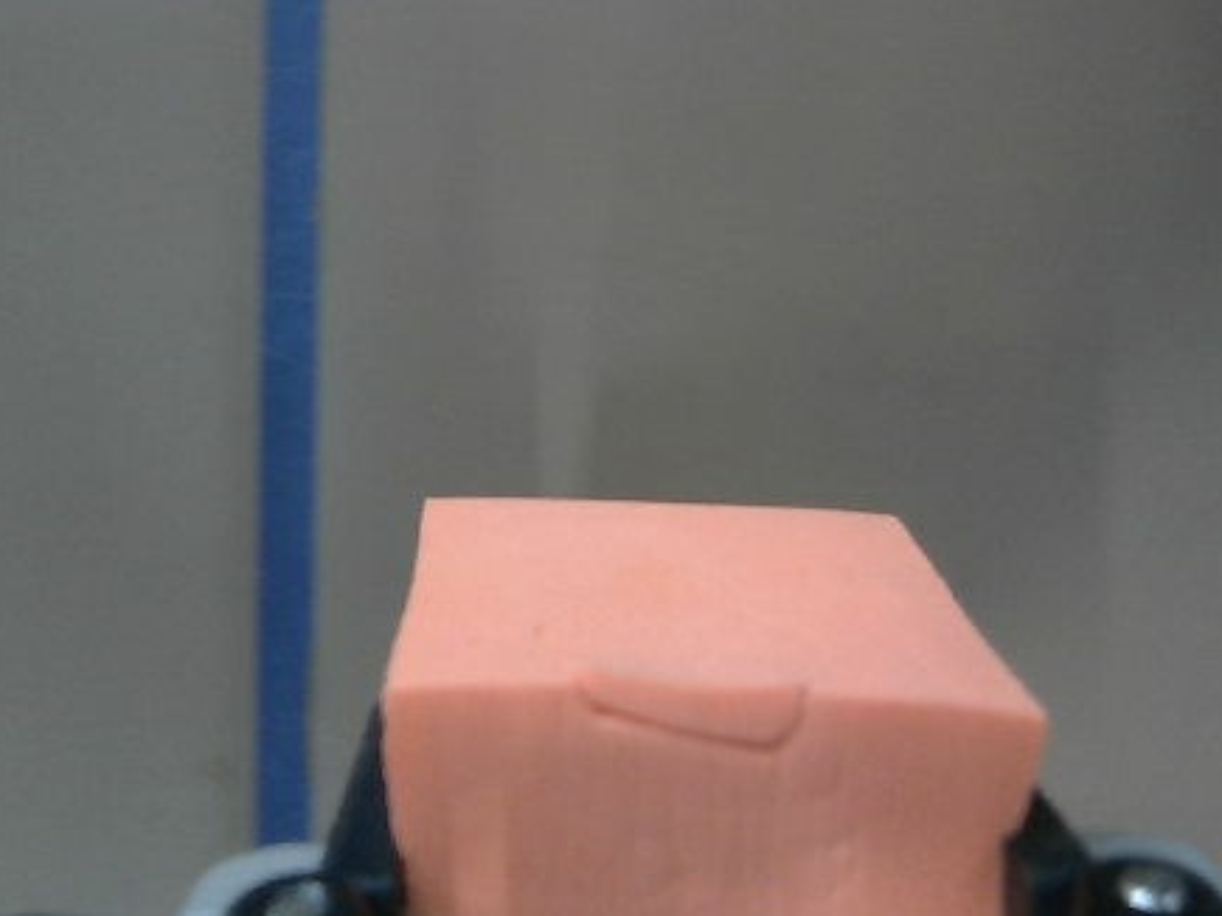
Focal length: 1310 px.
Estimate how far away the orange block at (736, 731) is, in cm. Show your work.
Physical span ~ 6.0 cm
Opposite edges: (386, 731), (1043, 731)
Span in pixels = 1043 - 386 = 657 px
Depth = focal length * physical span / span in pixels = 1310 * 6.0 / 657 = 12.0 cm
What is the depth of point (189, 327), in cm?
22.2
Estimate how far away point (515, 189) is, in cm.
22.0
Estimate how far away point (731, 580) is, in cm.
14.7
